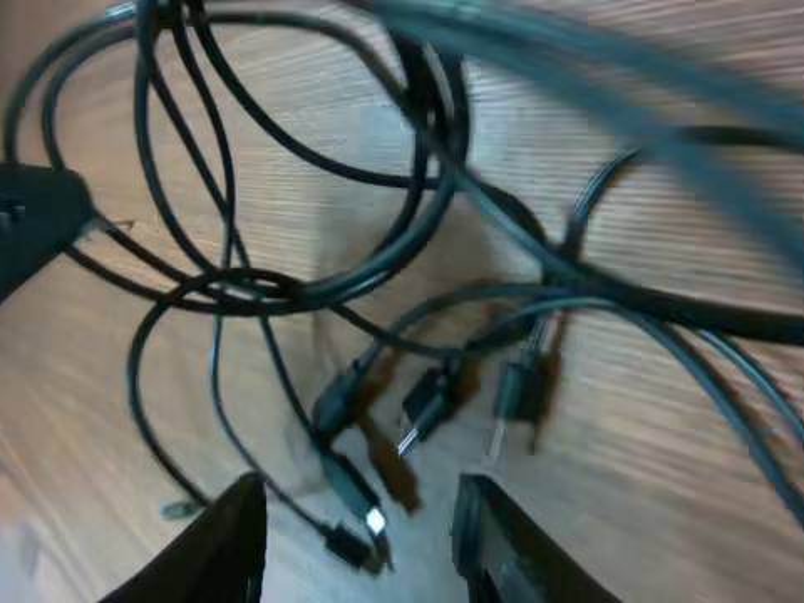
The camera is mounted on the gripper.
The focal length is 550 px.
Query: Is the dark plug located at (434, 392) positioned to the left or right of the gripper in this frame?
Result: right
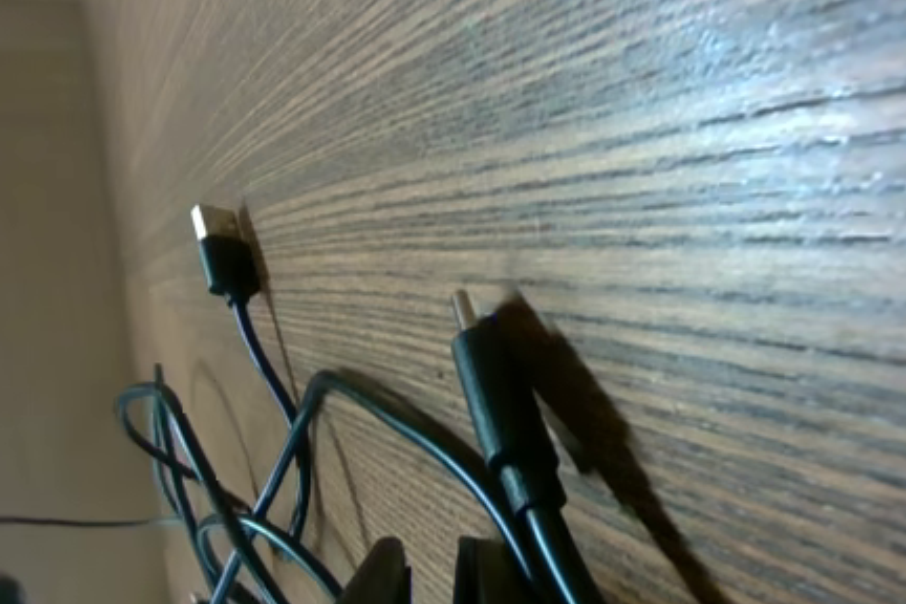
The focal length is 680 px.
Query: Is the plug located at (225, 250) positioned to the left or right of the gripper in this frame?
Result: left
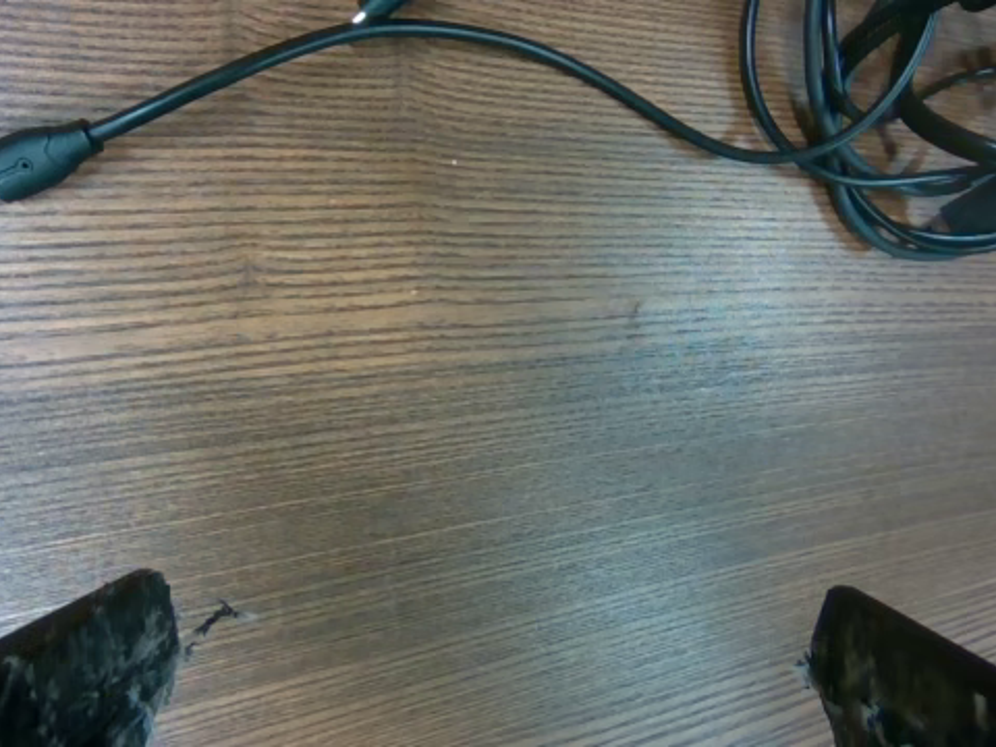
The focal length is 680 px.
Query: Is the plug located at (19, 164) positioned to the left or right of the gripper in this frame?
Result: left
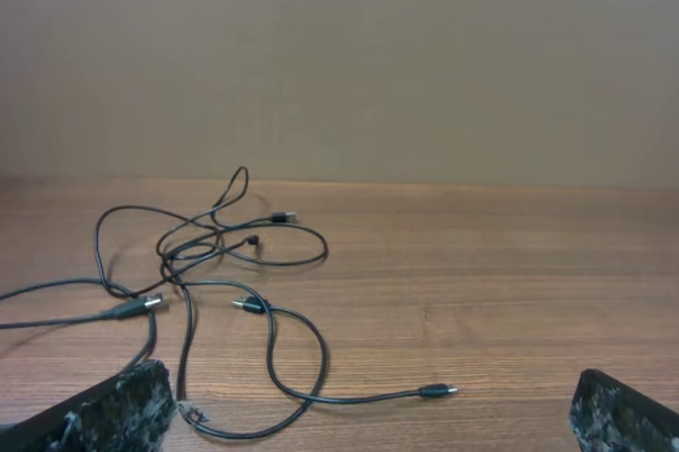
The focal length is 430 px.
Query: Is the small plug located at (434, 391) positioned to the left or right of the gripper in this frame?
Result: right
